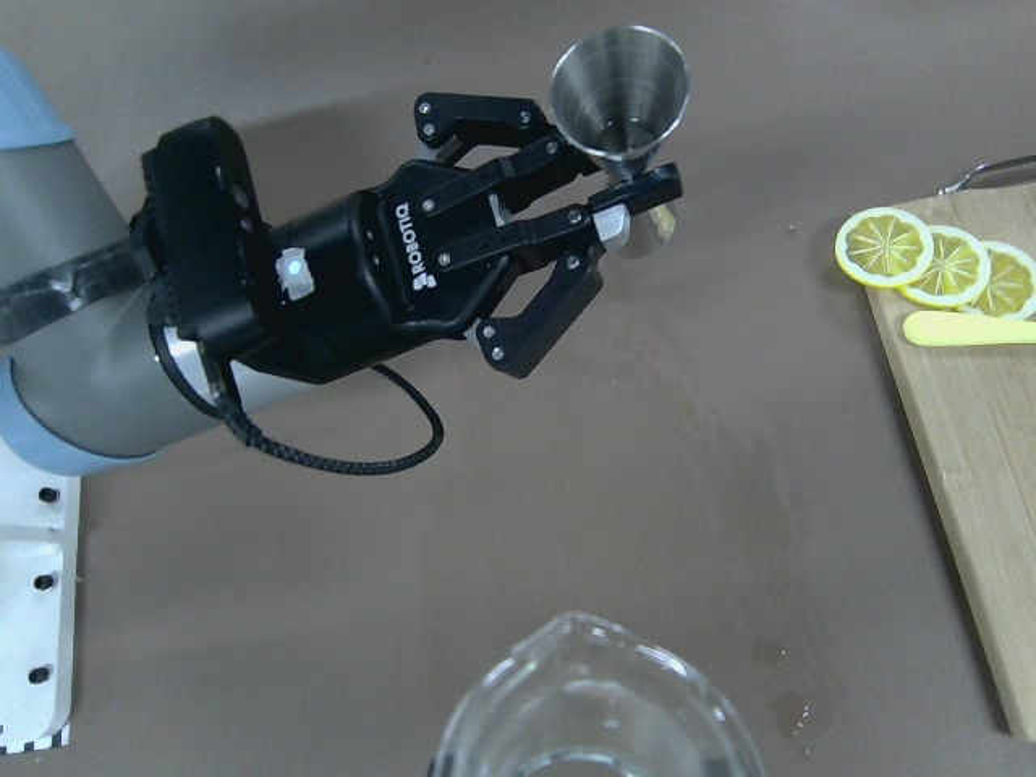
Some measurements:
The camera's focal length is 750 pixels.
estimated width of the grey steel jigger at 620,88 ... 4.9 centimeters
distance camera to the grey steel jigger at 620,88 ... 28.7 centimeters
